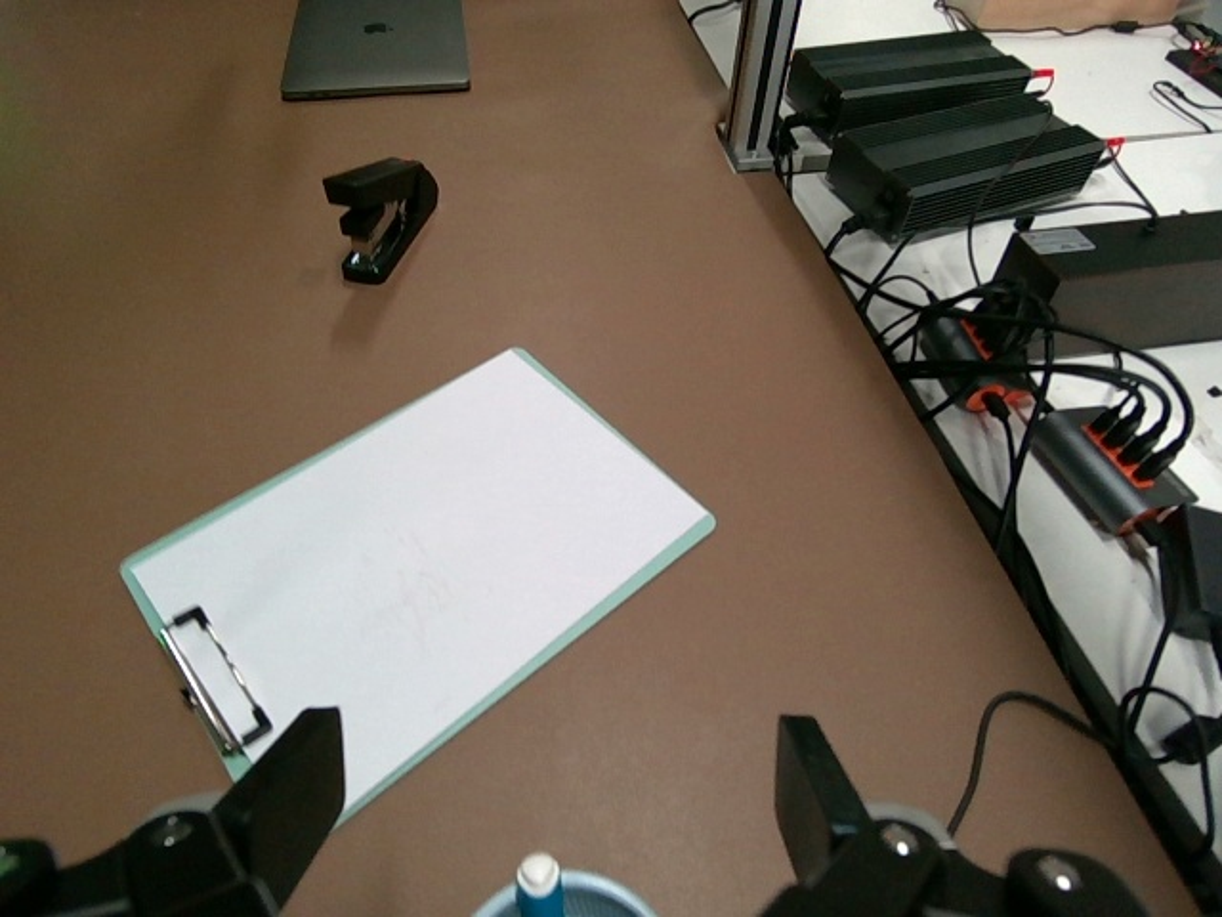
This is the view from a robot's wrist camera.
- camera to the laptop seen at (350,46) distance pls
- 88.7 centimeters.
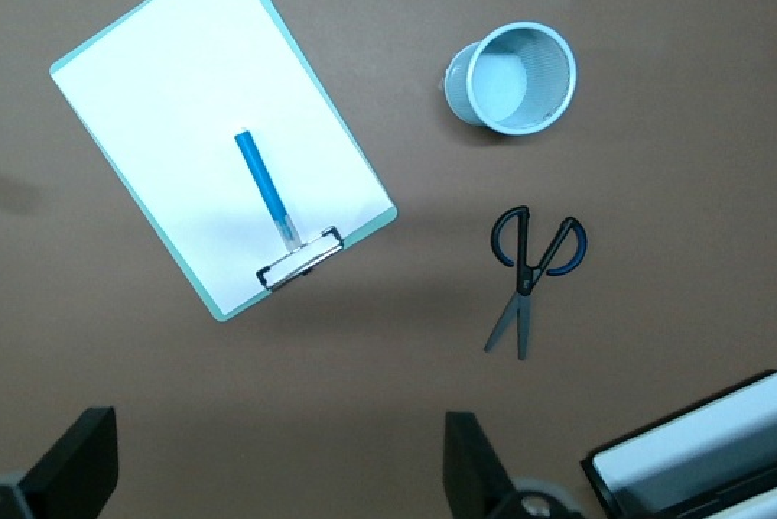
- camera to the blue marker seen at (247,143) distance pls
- 54.6 centimeters.
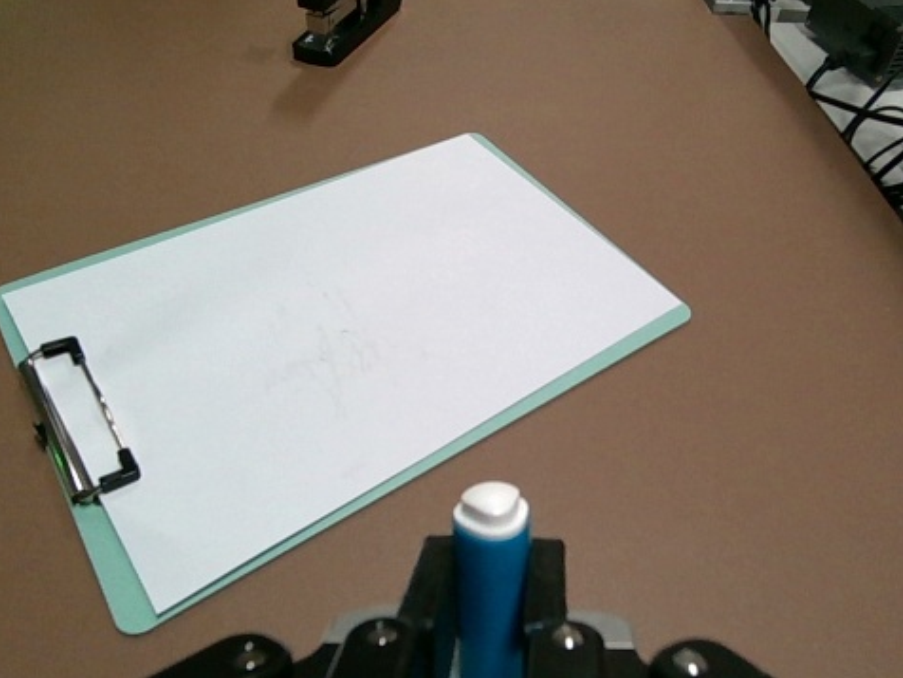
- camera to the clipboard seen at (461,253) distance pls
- 43.6 centimeters.
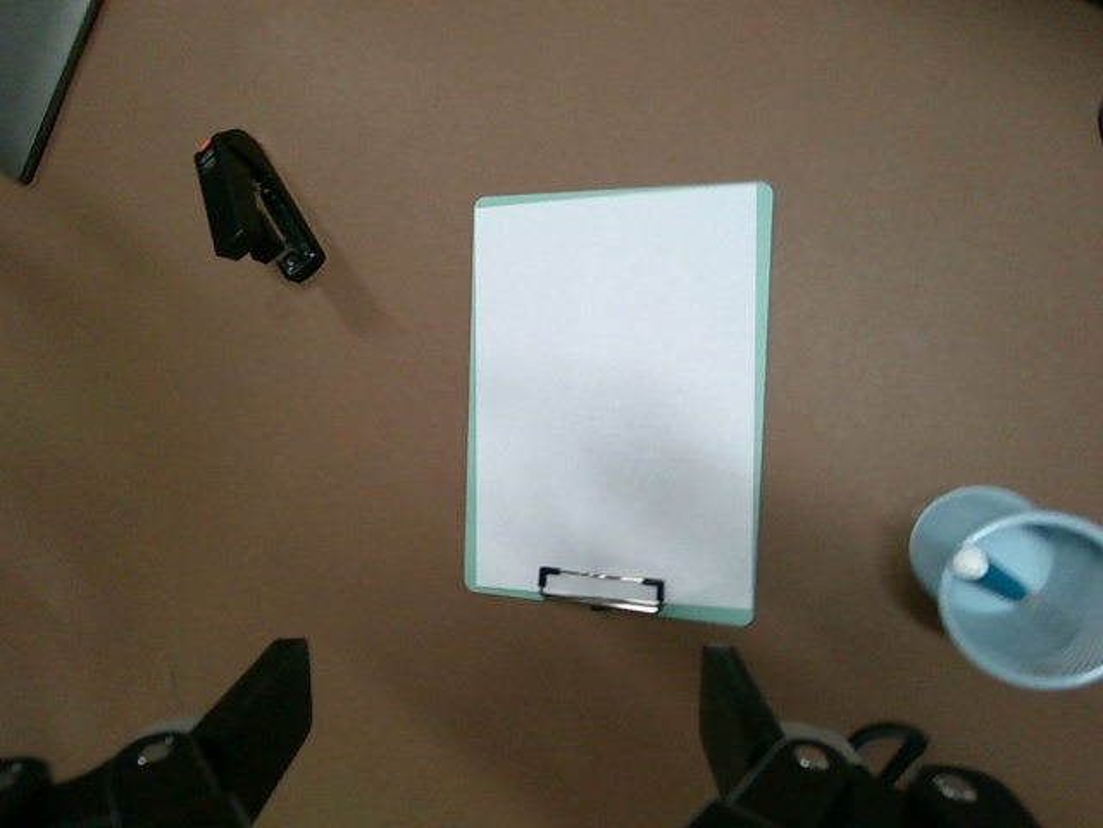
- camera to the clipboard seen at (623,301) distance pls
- 48.8 centimeters.
